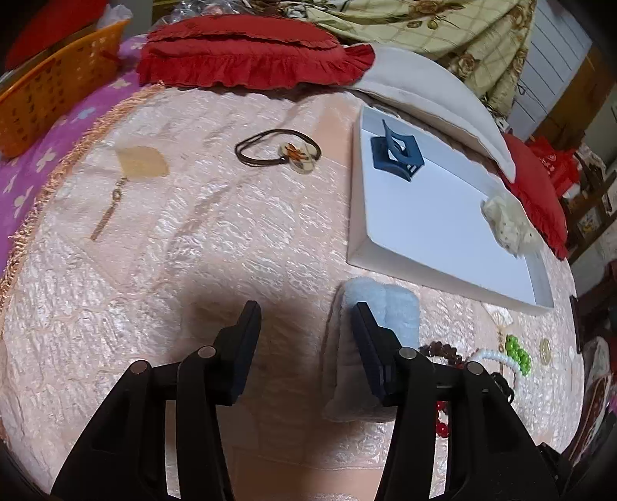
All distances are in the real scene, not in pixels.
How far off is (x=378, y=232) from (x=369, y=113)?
0.170 meters

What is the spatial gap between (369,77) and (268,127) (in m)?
0.210

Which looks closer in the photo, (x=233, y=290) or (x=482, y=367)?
(x=482, y=367)

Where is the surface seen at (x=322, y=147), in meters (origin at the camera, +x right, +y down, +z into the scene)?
(0.017, -0.106, 0.221)

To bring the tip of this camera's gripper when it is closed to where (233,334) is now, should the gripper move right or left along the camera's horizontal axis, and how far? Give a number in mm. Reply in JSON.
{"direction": "left", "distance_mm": 28}

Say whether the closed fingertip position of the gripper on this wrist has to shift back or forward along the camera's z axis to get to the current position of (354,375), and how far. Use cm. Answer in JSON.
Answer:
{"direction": "back", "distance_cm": 3.4}

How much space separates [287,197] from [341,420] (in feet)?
0.509

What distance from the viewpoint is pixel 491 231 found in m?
0.252

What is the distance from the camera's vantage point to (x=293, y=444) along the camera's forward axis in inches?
3.95

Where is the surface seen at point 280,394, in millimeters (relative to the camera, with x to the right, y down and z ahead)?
(-14, 78, 114)

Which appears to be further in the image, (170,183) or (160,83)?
(160,83)

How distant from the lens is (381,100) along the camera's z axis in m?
0.325

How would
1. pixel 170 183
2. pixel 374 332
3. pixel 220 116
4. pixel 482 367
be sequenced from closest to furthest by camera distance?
pixel 482 367, pixel 374 332, pixel 170 183, pixel 220 116

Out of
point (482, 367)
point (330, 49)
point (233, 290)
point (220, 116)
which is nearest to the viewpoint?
point (482, 367)

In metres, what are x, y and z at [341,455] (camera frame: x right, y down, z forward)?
(0.022, 0.121, 0.102)

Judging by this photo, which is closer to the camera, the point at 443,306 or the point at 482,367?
the point at 482,367

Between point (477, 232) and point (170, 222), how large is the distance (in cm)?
32.1

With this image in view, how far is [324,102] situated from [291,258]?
0.216 metres

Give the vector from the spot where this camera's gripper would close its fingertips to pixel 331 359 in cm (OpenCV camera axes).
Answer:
(1.5, 2.5, -0.7)

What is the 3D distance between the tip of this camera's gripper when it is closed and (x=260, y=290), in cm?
3.1

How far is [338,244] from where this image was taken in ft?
0.561

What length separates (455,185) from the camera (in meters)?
0.274

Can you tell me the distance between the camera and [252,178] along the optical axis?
0.180 metres

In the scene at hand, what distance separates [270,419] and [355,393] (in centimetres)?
5.2

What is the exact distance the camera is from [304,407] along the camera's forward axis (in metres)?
0.113

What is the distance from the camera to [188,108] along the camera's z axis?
0.693ft

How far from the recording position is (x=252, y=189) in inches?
6.84
